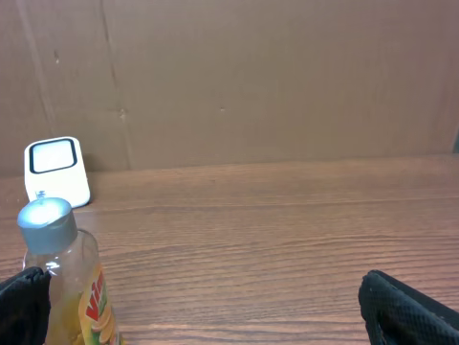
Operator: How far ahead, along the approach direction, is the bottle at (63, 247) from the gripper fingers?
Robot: Approx. 8.0 cm
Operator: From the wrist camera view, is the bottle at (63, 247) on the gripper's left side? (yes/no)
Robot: Yes
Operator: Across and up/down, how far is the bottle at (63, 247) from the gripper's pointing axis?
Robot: Left: 9.2 cm / down: 5.0 cm
